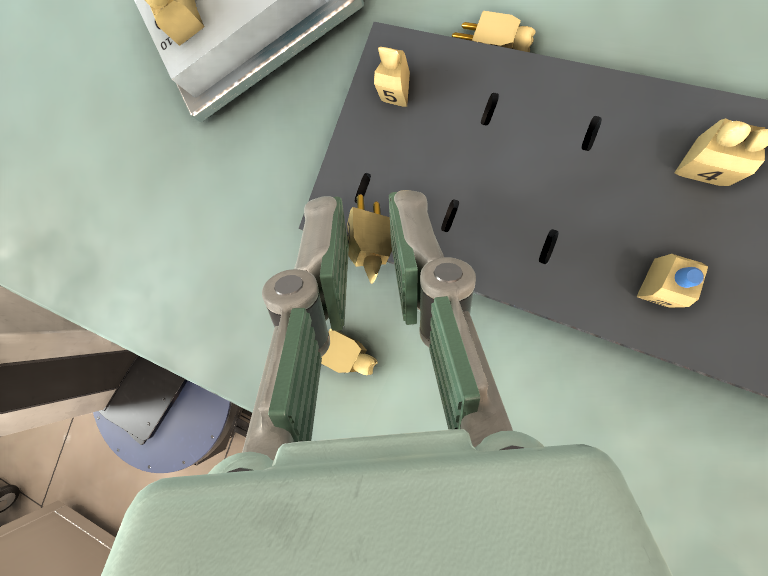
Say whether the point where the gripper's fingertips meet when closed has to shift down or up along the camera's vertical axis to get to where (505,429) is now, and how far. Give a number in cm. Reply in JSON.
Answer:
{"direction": "down", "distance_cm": 4.5}

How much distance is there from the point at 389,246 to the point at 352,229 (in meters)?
0.016

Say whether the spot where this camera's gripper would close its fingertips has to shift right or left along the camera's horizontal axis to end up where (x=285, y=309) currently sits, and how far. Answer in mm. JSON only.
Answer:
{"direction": "left", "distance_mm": 20}

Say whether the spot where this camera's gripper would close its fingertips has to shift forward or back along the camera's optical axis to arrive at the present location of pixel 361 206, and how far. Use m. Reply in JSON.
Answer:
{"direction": "forward", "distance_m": 0.020}

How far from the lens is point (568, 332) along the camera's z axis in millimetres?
178

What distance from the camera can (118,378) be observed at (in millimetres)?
974

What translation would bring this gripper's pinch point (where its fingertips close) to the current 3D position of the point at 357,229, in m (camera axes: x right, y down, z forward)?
(-0.005, -0.007, 0.009)

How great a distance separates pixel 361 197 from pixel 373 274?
3.7 cm

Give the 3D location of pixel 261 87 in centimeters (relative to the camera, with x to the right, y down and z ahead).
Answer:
(-7.2, -11.8, 22.3)

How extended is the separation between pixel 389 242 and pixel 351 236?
16mm

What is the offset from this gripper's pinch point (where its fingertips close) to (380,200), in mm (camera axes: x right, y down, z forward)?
(4, -27, 48)

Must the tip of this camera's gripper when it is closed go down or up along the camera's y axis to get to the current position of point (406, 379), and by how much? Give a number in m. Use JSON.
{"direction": "down", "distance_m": 0.062}

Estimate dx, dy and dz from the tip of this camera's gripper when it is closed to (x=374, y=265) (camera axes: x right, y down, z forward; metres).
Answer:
(0.002, 0.007, 0.006)

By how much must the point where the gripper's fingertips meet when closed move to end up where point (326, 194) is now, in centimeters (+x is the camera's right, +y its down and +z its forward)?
(-2.3, -3.1, 5.5)

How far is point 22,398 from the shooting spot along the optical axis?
0.769 metres

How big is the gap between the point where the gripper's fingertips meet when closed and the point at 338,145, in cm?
8.0

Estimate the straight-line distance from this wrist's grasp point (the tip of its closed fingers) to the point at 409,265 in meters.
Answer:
0.032

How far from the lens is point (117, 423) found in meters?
0.988

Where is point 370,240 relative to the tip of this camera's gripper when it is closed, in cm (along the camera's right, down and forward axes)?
(0.0, -0.3, 0.9)

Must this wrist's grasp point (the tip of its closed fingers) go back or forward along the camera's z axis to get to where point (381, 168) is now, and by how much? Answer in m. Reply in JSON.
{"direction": "forward", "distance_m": 0.049}
